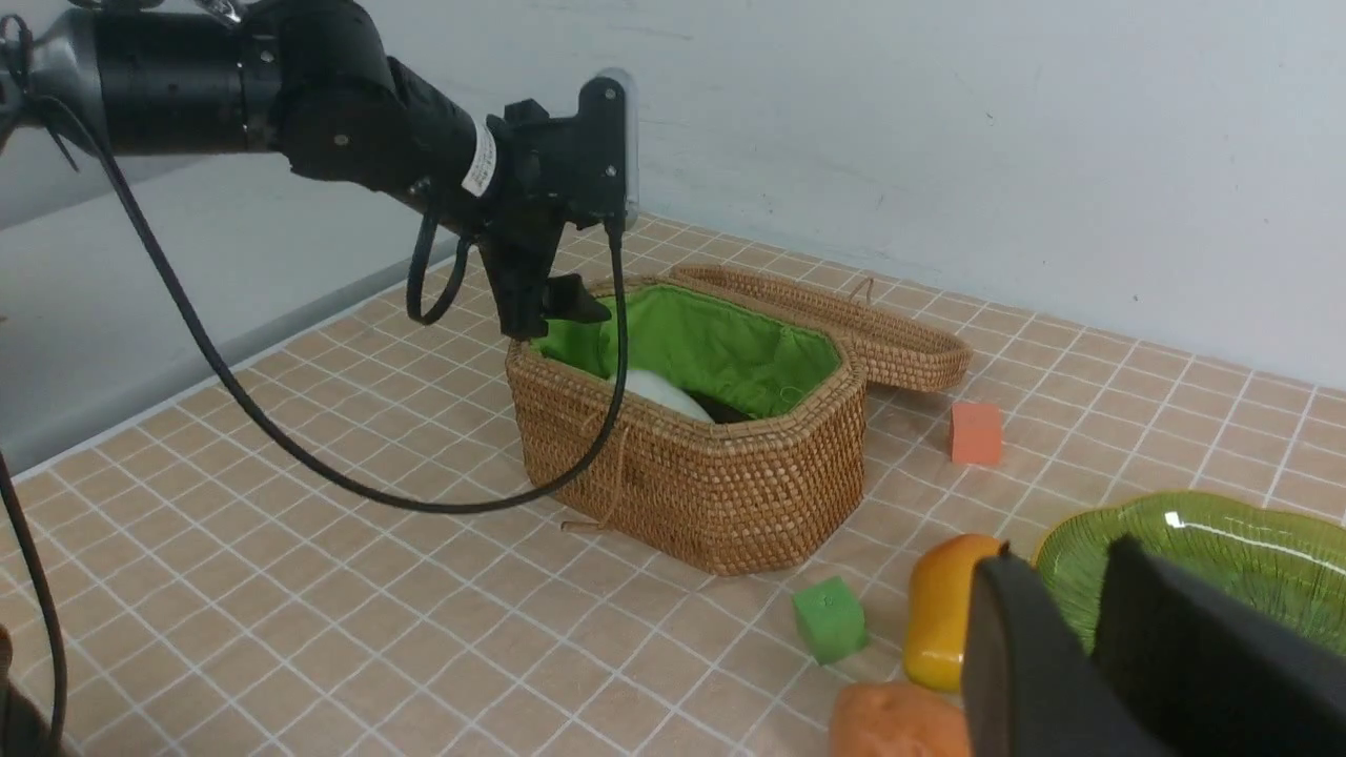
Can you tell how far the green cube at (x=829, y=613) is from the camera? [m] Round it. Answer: 0.59 m
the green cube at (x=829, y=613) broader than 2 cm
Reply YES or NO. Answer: YES
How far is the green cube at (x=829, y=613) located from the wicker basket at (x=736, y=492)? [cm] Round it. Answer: 9 cm
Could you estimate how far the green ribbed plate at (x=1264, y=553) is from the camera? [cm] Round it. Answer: 62 cm
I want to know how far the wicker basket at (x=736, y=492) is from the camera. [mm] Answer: 610 mm
